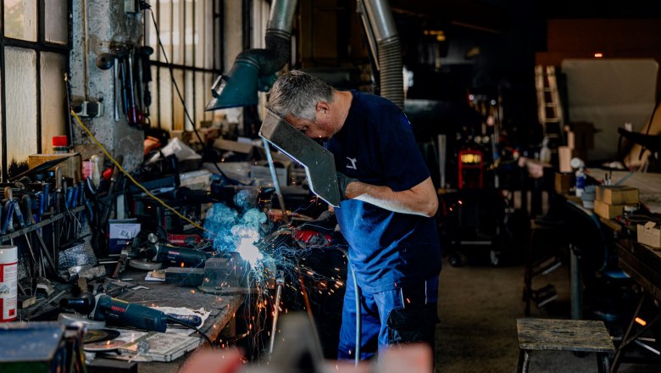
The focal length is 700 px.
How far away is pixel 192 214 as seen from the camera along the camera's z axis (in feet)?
13.3

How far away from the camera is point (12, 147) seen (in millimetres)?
3385

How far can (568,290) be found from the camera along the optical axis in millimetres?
6309

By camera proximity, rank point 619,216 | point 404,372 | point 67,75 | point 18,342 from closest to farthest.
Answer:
1. point 404,372
2. point 18,342
3. point 67,75
4. point 619,216

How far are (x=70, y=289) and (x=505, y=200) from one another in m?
6.18

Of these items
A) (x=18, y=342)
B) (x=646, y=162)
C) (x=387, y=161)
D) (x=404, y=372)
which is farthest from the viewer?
(x=646, y=162)

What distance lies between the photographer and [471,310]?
5.73 meters

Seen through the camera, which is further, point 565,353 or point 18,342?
point 565,353

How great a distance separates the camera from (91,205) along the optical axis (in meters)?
3.49

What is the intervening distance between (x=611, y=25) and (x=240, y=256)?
14023 millimetres

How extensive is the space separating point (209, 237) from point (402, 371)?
2725 mm

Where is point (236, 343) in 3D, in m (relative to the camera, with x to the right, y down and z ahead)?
(-0.44, 0.73, 3.24)

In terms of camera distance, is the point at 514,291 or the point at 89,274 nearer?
the point at 89,274

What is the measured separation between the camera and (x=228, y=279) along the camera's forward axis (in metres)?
2.86

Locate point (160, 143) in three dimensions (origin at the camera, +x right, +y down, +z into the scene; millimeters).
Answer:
(-1288, -324, 5285)

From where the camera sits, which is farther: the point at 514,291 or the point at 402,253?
the point at 514,291

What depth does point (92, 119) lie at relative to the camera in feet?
12.9

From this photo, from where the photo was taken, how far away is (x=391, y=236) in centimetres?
264

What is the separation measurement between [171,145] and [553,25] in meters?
12.3

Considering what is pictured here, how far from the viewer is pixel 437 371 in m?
4.46

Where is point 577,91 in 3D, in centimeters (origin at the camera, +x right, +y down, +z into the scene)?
(473, -181, 1334)

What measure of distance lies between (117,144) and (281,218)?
3.53ft

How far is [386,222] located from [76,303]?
3.71 feet
